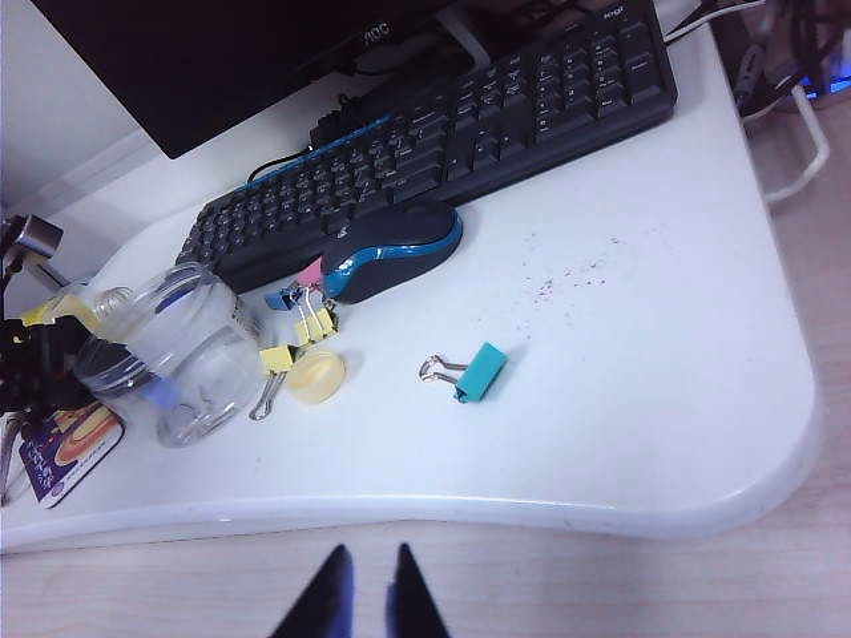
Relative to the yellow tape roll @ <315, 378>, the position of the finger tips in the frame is lower.
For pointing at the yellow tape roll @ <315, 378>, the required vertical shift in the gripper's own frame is down.
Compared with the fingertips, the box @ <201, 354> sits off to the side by 132 mm left.
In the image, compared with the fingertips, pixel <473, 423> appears higher.
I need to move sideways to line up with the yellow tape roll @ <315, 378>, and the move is 60 mm left.
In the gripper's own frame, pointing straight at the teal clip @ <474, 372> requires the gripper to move down.
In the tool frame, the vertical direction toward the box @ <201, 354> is down.
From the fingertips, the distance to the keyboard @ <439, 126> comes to 392 mm.
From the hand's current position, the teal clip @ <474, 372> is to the right.
